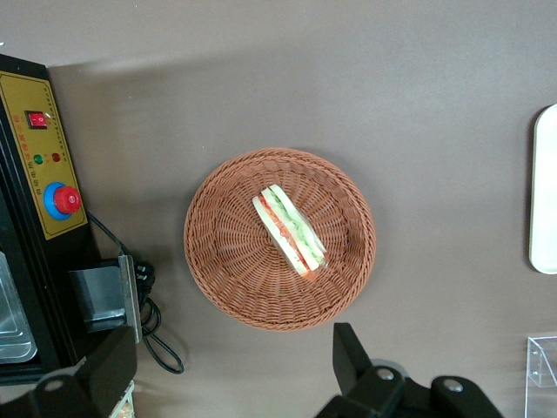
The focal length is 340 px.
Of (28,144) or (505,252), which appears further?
(505,252)

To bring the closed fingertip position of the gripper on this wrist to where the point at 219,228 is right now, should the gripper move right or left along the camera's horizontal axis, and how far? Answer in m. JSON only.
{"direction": "left", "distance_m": 0.089}

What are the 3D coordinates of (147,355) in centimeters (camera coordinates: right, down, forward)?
(-25.9, 27.6, 65.1)

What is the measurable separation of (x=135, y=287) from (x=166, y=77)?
0.334 metres

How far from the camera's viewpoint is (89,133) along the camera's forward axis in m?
0.551

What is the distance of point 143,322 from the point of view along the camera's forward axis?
625 mm

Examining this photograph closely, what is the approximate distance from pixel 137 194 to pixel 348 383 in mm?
530

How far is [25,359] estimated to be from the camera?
523 mm

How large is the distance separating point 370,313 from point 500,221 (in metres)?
0.260

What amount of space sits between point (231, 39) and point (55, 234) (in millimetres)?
392

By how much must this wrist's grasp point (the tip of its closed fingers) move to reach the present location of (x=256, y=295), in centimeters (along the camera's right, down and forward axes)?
(-3.0, 8.9, 41.8)

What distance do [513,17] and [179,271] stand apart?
64.0 cm

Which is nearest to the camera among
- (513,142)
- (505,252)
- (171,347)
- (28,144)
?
(28,144)

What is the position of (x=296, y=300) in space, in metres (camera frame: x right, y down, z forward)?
(0.026, 0.146, 0.573)

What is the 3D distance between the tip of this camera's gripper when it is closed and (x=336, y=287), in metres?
0.405

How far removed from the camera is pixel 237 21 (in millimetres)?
494

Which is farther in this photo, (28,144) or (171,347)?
(171,347)

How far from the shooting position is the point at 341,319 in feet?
1.966

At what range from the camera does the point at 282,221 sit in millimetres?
477

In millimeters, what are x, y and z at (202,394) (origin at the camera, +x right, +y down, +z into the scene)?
(-155, 358, 664)

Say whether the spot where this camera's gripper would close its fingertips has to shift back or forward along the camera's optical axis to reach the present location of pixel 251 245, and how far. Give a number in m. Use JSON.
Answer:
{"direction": "forward", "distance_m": 0.398}

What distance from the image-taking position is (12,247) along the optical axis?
0.452 metres

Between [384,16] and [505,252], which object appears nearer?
[384,16]

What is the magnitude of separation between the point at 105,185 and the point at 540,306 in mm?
762

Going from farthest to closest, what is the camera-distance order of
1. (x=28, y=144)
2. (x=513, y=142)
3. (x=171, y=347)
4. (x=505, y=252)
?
(x=171, y=347)
(x=505, y=252)
(x=513, y=142)
(x=28, y=144)

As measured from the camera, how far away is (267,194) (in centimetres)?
50.4

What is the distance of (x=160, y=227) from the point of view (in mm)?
583
